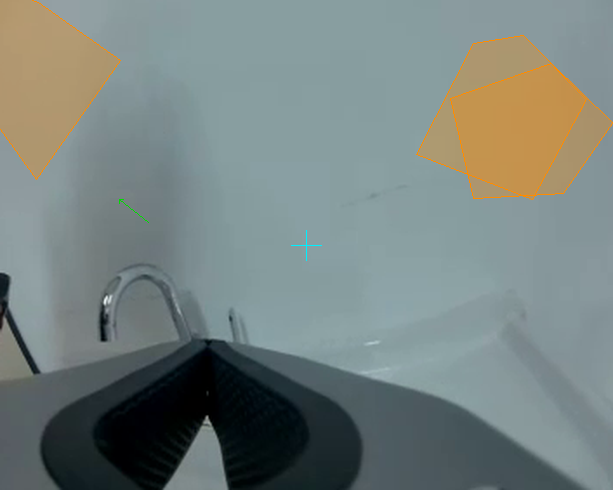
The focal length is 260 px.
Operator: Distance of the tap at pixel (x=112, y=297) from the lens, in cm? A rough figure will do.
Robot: approx. 27 cm
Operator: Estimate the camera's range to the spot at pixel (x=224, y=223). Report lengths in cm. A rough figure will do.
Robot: approx. 41 cm
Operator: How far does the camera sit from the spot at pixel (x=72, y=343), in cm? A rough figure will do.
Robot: approx. 51 cm
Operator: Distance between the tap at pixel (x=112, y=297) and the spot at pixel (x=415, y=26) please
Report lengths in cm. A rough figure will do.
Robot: approx. 58 cm
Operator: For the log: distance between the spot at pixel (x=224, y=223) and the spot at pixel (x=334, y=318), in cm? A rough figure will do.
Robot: approx. 23 cm
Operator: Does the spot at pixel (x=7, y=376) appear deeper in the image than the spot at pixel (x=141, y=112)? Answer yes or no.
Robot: yes
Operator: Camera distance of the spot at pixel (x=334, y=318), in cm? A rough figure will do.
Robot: approx. 43 cm
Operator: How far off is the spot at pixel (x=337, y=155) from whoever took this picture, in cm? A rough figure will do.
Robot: approx. 38 cm
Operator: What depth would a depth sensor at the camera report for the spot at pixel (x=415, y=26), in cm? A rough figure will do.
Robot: approx. 33 cm
